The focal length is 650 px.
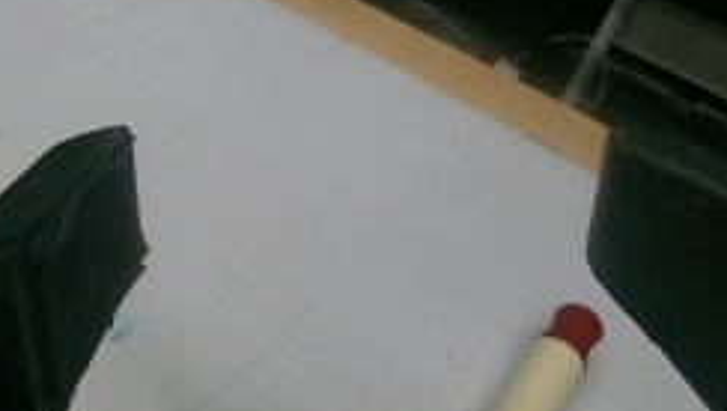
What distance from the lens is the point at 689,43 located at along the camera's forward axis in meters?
1.524

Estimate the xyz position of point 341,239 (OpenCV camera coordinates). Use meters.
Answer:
(-0.012, 0.016, 0.320)

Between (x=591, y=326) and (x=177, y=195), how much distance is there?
198mm

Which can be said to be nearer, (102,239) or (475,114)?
(102,239)

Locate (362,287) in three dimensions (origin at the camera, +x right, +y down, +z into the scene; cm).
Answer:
(-0.1, 3.7, 30.2)

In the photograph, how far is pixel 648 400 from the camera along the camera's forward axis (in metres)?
0.297

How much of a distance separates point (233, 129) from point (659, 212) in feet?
0.973

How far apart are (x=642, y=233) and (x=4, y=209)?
0.265ft

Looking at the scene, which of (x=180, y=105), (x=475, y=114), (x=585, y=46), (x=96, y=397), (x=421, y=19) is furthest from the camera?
(x=421, y=19)

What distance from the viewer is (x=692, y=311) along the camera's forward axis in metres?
0.084

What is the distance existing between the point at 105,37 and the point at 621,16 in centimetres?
141.0

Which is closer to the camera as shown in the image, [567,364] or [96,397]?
[96,397]

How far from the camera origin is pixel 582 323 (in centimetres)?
28.7

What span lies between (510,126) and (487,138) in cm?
5.6

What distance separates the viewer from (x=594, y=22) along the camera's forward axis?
5.397 ft

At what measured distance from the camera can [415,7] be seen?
2006 mm

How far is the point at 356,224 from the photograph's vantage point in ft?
1.080

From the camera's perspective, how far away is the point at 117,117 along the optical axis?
34.4 cm

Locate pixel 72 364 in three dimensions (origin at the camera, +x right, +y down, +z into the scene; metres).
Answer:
(-0.035, 0.019, 0.076)

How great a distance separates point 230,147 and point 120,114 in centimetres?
6.4

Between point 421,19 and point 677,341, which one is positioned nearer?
point 677,341

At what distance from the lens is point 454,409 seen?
0.270m

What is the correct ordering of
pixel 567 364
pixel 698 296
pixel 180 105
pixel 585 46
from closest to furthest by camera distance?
pixel 698 296
pixel 567 364
pixel 180 105
pixel 585 46
